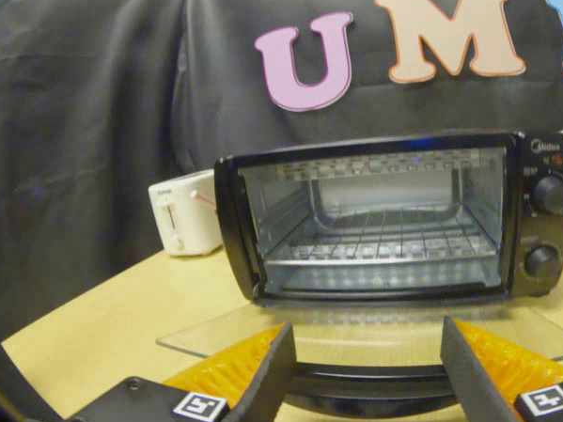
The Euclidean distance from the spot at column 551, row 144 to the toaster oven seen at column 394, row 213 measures 12.2 inches.
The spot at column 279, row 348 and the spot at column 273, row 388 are 1.0 inches apart.
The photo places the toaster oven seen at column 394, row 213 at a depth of 18.7 inches.
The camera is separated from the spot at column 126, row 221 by 36.4 inches.
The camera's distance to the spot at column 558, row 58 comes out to 17.0 inches.
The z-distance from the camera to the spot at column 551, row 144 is 7.0 inches.
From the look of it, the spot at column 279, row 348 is 5.0 inches from the camera.
